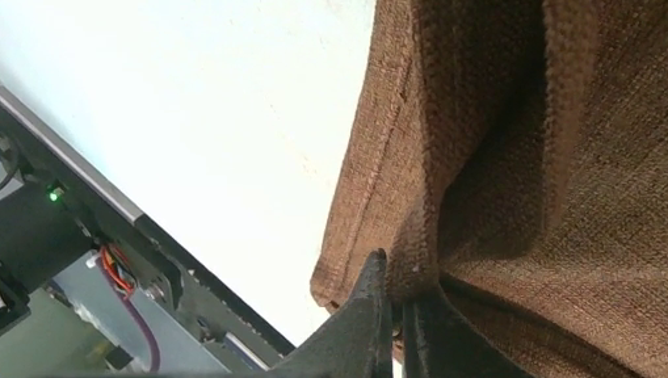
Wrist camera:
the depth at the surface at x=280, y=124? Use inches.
7.7
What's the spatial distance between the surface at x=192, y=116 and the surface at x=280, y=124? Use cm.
5.7
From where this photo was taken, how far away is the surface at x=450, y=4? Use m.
0.096
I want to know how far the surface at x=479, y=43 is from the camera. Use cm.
10.3
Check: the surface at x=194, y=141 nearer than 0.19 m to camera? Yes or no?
no
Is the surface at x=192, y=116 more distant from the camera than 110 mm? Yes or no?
yes
